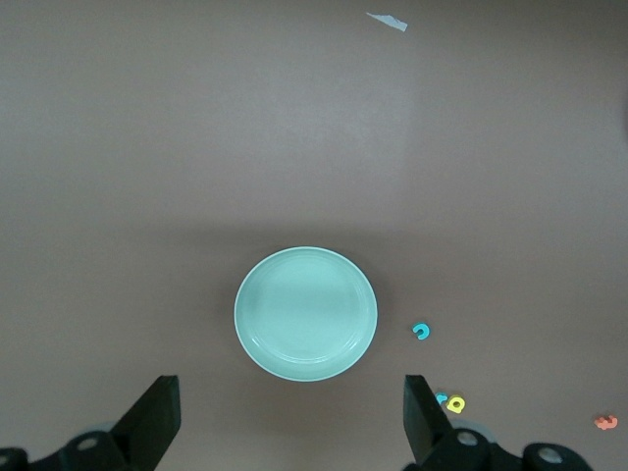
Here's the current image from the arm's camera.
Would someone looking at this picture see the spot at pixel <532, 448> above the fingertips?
no
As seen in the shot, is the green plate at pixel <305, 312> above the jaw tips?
yes
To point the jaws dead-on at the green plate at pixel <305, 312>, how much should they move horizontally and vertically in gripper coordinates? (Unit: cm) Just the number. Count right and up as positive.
[-1, -8]
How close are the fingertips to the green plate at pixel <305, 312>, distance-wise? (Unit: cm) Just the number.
38
